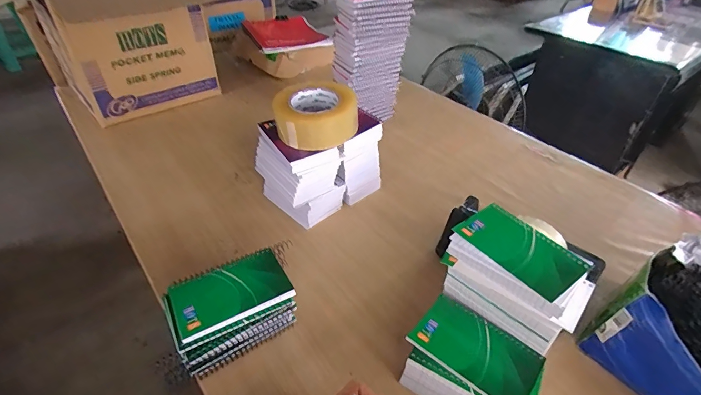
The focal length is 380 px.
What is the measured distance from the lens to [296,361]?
470 millimetres

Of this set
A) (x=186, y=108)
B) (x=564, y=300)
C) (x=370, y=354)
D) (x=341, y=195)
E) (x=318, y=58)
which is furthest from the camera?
(x=318, y=58)

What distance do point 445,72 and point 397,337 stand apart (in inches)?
44.09

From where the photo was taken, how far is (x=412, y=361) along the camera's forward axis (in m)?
0.414

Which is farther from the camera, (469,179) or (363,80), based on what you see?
(363,80)

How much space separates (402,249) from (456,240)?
0.668 feet

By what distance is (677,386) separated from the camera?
15.53 inches

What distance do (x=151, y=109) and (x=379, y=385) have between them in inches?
35.39

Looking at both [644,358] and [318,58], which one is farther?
[318,58]

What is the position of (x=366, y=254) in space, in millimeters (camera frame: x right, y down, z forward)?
(26, 94, 624)

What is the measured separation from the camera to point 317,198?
2.128ft

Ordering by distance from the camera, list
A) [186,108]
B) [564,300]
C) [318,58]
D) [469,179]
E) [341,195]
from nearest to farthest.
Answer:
1. [564,300]
2. [341,195]
3. [469,179]
4. [186,108]
5. [318,58]

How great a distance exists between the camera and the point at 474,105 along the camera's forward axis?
1.338 metres

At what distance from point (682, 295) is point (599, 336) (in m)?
0.103

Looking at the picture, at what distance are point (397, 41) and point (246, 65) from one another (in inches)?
22.23

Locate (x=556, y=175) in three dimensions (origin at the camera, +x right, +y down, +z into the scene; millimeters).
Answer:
(436, -47, 803)

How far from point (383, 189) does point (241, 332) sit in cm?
39.9

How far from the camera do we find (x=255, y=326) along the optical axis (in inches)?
17.67

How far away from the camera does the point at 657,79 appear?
2.158 meters

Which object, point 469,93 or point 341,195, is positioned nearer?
point 341,195

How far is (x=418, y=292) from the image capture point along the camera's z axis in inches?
22.32

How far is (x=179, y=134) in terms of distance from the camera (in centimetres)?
109.1

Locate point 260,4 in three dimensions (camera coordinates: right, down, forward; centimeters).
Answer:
(-38.4, -82.5, 162.4)
